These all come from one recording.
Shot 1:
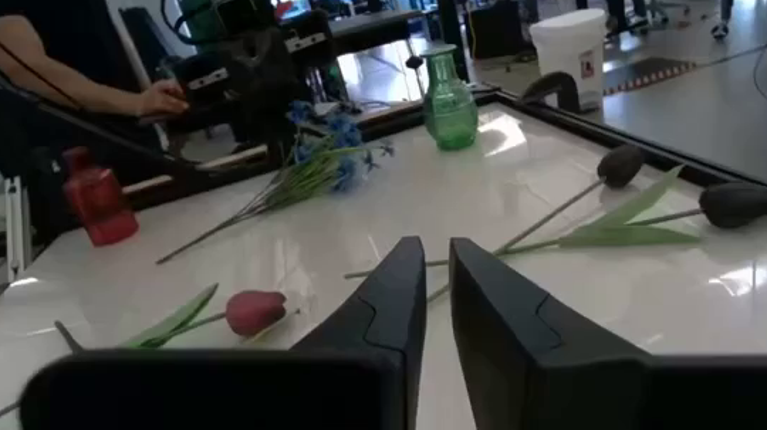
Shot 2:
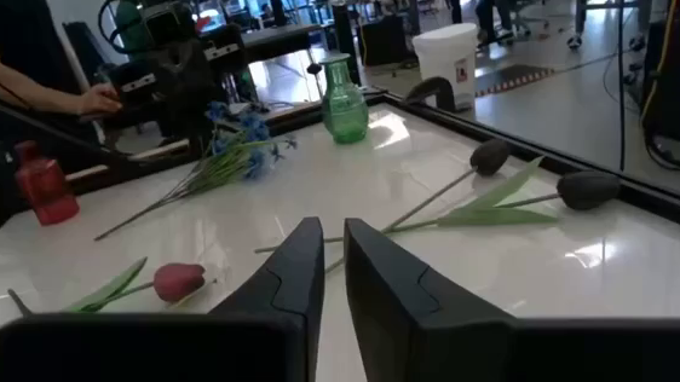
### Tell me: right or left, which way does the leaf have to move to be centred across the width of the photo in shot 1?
right

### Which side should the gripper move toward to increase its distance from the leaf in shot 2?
right

